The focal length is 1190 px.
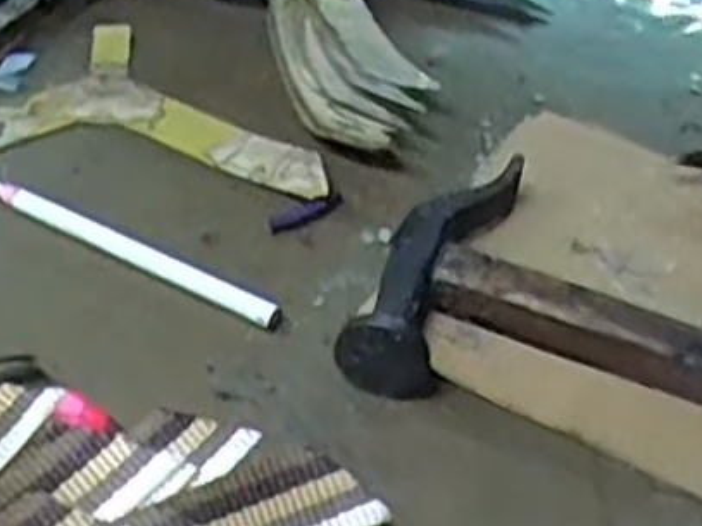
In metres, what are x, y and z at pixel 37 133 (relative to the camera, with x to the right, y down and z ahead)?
(-0.135, -0.056, 0.507)

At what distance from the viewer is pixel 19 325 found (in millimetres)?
429

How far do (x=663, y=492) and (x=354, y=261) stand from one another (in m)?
0.14

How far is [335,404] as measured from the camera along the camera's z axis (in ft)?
1.33

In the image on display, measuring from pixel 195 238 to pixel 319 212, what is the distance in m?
0.05

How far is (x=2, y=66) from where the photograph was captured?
55.1cm

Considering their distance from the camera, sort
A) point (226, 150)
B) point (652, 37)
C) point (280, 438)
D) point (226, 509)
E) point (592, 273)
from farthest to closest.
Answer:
point (652, 37) > point (226, 150) > point (592, 273) > point (280, 438) > point (226, 509)

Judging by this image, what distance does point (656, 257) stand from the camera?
455 millimetres

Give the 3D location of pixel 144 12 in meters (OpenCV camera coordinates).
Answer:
(-0.104, -0.125, 0.592)

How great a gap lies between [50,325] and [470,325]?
0.498ft

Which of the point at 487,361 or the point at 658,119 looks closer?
the point at 487,361

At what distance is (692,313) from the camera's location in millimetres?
445

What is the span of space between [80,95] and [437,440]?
0.793ft

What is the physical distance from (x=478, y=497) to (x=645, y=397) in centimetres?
7.1

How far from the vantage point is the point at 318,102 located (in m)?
0.51

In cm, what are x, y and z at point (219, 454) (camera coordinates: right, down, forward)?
(-4.0, 5.8, 36.0)

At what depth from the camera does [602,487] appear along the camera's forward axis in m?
0.38

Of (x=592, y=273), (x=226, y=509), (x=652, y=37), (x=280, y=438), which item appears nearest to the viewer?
(x=226, y=509)

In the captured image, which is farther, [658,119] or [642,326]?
[658,119]

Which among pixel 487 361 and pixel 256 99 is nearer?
pixel 487 361

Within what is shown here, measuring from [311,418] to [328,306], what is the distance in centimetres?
5.1

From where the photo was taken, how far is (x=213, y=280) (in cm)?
44.0

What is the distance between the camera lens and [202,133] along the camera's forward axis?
51.1cm
